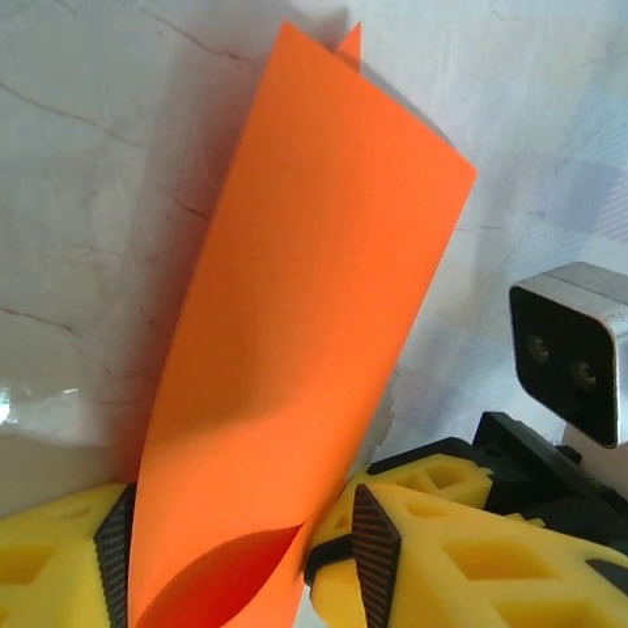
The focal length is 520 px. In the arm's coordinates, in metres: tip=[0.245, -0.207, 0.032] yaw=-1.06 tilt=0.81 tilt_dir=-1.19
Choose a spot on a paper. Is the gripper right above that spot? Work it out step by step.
Paper: pixel (315, 262)
Spot straight below the gripper: (201, 474)
Error right in the picture: about 0.029 m
Error up in the picture: about 0.037 m
Picture right, in the arm's axes = (cos(yaw), sin(yaw)) = (cos(-1.06), sin(-1.06)) = (0.489, -0.872)
Picture up, in the arm's axes = (-sin(yaw), cos(yaw)) = (0.872, 0.489)
Move = error right * picture right + error up * picture up = 0.029 * (0.489, -0.872) + 0.037 * (0.872, 0.489) = (0.046, -0.007) m
New position = tip + move = (0.245, -0.207) + (0.046, -0.007) = (0.291, -0.214) m
Length of the move = sqrt(0.046^2 + (-0.007)^2) = 0.047 m
Lined up (within 0.02 m)? 0.047 >= 0.02, so no
